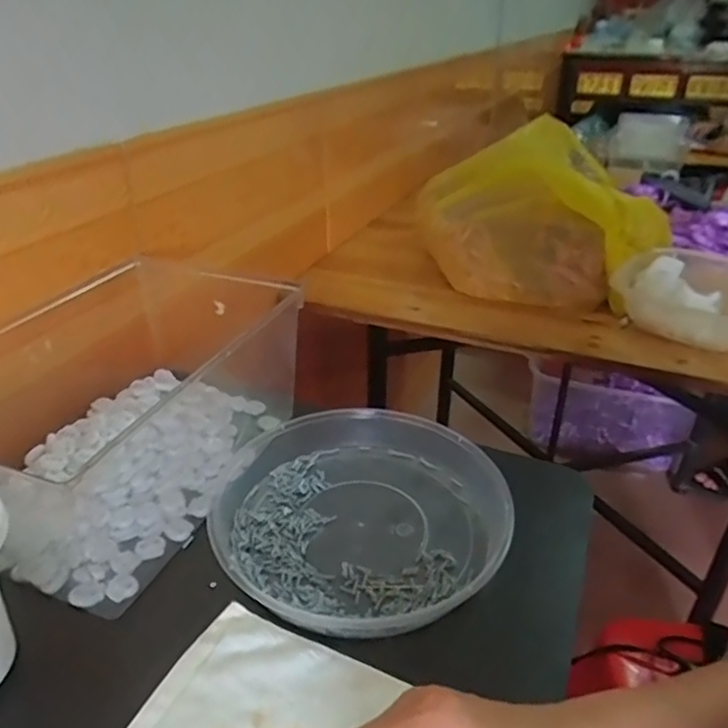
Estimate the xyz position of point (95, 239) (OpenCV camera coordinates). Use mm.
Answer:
(-276, -128, 617)

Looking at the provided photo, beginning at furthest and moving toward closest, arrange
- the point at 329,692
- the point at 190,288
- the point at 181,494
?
the point at 190,288 > the point at 181,494 > the point at 329,692

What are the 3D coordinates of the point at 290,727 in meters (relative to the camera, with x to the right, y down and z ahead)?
(-0.043, 0.215, 0.355)

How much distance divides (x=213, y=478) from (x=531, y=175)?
0.629 meters

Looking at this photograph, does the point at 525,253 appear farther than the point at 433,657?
Yes

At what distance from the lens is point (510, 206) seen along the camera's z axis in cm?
97.0

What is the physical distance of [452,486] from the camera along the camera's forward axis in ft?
1.781

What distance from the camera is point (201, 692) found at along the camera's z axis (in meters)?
0.373

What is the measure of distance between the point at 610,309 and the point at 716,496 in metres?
1.075

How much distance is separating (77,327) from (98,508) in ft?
0.707

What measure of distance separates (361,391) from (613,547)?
2.312ft

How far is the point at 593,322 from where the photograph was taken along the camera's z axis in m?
0.878

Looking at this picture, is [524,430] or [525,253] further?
[524,430]

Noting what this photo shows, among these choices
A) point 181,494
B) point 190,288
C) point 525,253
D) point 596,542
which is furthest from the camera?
point 596,542

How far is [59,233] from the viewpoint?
577 millimetres

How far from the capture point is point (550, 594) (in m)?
0.540

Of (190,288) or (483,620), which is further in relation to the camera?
(190,288)

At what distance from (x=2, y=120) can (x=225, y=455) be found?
1.836m

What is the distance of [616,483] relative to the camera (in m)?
1.728

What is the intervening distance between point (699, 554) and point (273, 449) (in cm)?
158.0

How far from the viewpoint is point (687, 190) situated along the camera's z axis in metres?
1.320

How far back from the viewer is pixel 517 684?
547 mm

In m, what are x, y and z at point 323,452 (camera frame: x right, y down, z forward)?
(-0.039, 0.085, 0.579)
